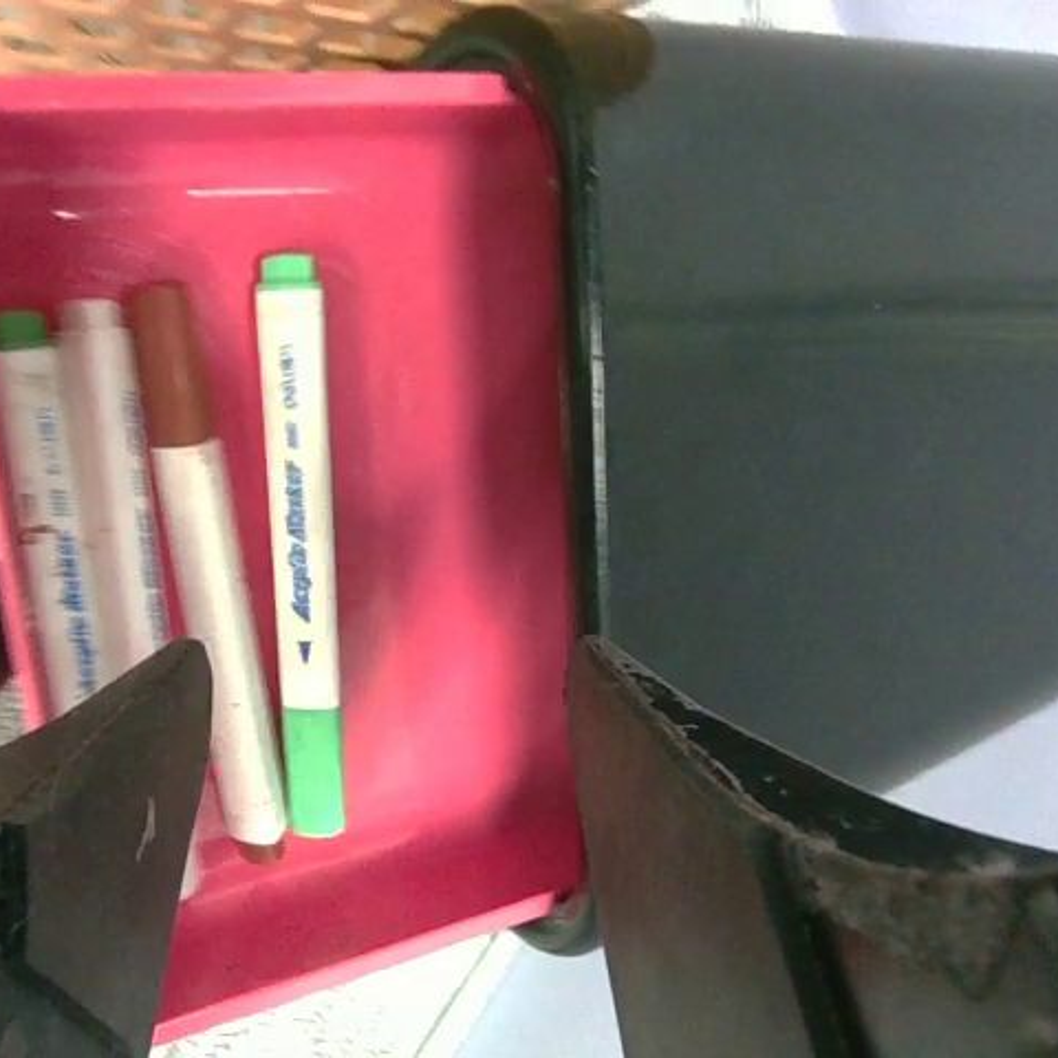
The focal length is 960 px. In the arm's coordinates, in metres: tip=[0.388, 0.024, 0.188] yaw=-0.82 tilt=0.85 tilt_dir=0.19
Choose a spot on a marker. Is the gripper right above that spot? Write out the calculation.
Marker: pixel (287, 298)
Spot straight below the gripper: (256, 591)
Gap right in the picture ≈ 0.006 m
Gap up in the picture ≈ 0.058 m
Picture right, in the arm's axes = (cos(yaw), sin(yaw)) = (cos(-0.82), sin(-0.82)) = (0.682, -0.731)
Picture up, in the arm's axes = (-sin(yaw), cos(yaw)) = (0.731, 0.682)
Move = gap right · picture right + gap up · picture up = 0.006 · (0.682, -0.731) + 0.058 · (0.731, 0.682) = (0.046, 0.035) m
New position = tip + move = (0.388, 0.024) + (0.046, 0.035) = (0.434, 0.059) m
Length of the move = √(0.046² + 0.035²) = 0.058 m
Lined up (within 0.02 m)? 0.058 ≥ 0.02, so no
